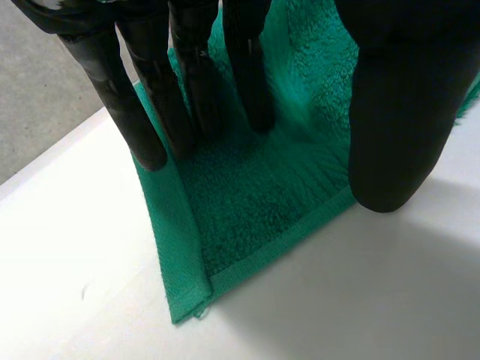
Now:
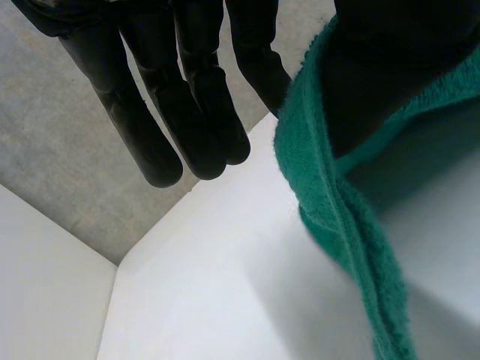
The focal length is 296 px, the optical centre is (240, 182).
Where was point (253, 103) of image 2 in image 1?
[78, 94]
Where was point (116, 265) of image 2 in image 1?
out of view
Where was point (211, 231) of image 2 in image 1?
out of view
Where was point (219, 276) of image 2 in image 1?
out of view
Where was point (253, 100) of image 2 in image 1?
[77, 90]
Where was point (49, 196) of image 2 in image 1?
out of view
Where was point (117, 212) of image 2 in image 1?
out of view
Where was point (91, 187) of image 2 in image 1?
out of view
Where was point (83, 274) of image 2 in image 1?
out of view
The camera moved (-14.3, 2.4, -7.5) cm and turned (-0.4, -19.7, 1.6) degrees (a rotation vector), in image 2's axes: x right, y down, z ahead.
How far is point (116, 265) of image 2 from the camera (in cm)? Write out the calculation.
Match in image 1: out of view, so can't triangulate
Depth ≈ 73.3 cm
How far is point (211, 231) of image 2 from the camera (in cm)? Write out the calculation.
Match in image 1: out of view, so can't triangulate
Depth ≈ 46.7 cm
